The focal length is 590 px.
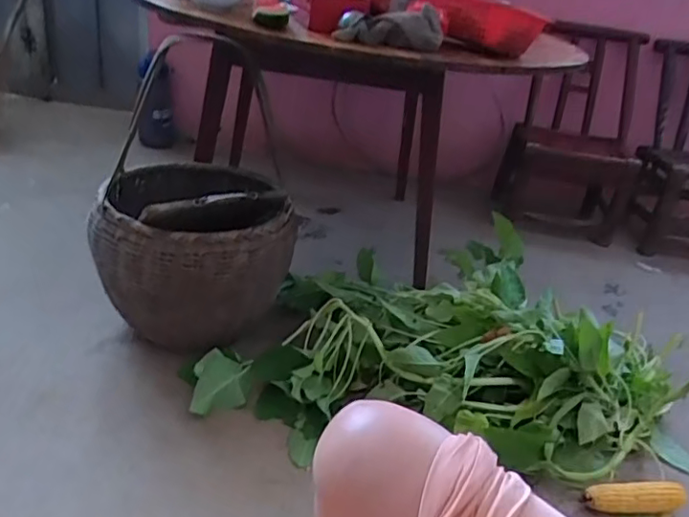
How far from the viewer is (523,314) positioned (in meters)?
1.161

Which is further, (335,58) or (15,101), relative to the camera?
(15,101)

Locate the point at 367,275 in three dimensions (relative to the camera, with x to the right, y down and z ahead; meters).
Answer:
(0.057, 0.041, 1.432)

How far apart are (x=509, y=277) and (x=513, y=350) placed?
19.2 centimetres

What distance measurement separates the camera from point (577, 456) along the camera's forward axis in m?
1.101

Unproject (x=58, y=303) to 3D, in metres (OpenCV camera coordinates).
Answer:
(-0.632, 0.101, 1.304)

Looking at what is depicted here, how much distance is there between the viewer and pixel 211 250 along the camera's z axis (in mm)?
1027

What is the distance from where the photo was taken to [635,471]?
114.4 cm

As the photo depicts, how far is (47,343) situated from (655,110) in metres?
2.448

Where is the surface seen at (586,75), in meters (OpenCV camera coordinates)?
(0.818, -0.621, 1.995)

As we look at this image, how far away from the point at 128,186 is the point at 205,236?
30.9 cm

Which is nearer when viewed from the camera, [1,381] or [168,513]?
[168,513]

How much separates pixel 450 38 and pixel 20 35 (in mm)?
1779

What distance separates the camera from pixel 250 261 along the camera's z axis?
1063 millimetres

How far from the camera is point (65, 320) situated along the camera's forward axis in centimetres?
125.7

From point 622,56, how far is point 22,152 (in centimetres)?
206.2

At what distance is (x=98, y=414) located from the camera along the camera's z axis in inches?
40.49

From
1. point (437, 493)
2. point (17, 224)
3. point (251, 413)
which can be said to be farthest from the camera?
point (17, 224)

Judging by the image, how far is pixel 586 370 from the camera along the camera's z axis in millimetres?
1126

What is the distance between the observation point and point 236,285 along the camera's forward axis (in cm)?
107.0

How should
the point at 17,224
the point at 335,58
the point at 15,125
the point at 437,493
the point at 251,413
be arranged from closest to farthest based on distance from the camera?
the point at 437,493 → the point at 335,58 → the point at 251,413 → the point at 17,224 → the point at 15,125

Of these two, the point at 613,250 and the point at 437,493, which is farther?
the point at 613,250

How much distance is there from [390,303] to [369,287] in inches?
5.92
